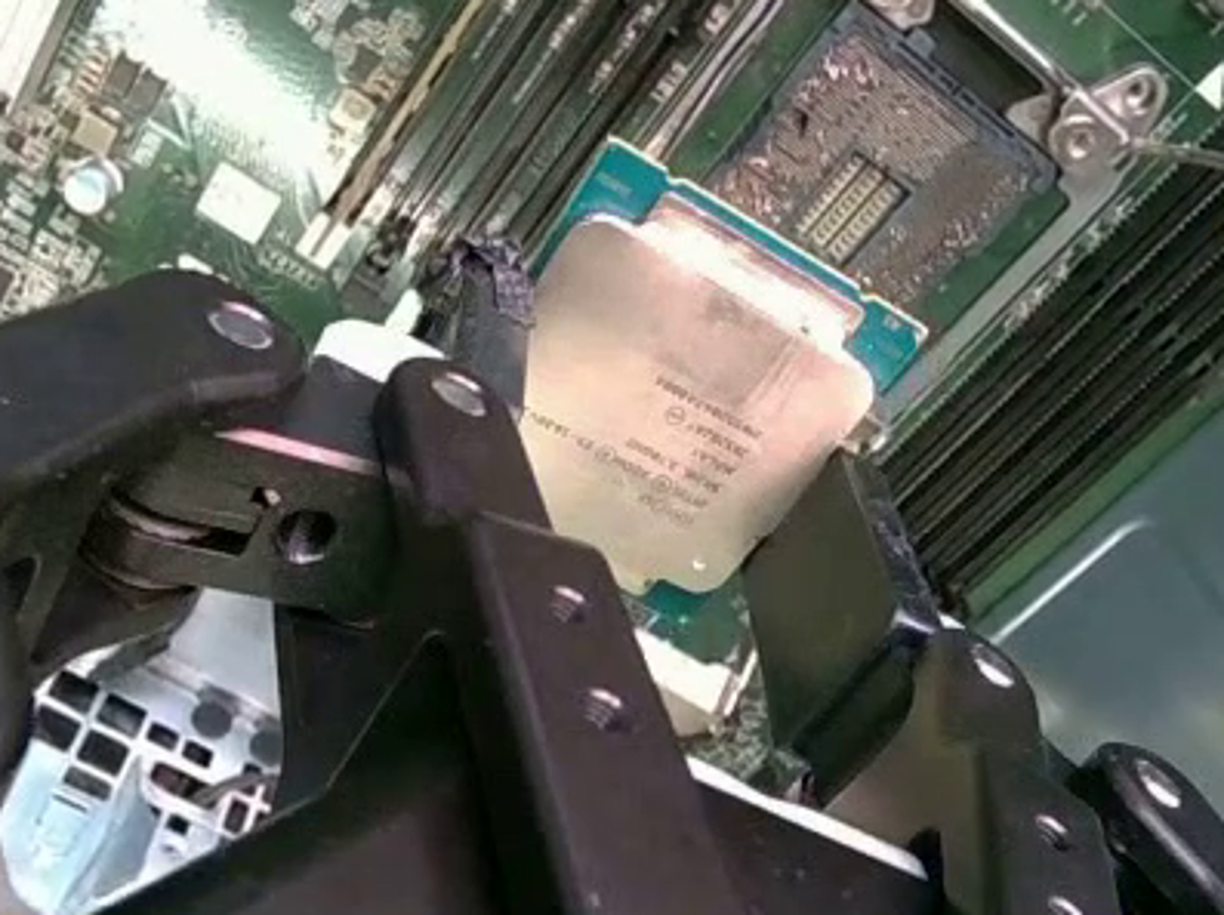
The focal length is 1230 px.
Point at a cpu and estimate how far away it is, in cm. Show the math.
Pixel: (679, 405)
Edge pixels: (537, 307), (809, 477)
Size in the image = sqrt((809 - 537)**2 + (477 - 307)**2) = 321 px
Physical size ~ 4.1 cm
Depth = focal length * physical size / size in the image = 1230 * 4.1 / 321 = 15.7 cm
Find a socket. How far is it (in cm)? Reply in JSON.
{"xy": [880, 137], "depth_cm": 22.3}
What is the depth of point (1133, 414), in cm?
24.9
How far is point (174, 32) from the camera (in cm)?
21.9
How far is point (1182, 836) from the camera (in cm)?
10.9
